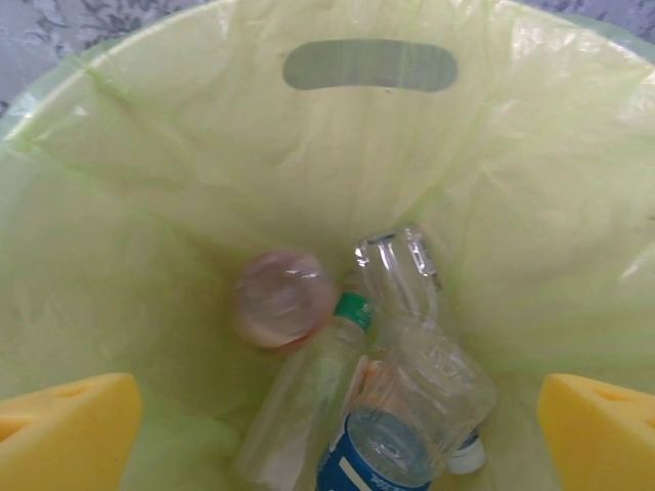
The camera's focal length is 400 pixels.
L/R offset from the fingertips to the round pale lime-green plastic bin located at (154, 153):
8 cm left.
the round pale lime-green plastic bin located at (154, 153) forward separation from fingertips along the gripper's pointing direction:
11 cm.
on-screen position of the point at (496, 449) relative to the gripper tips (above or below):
Below.
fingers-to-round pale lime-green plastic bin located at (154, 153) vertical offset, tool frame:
3 cm up.
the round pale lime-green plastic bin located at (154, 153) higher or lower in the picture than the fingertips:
Higher.
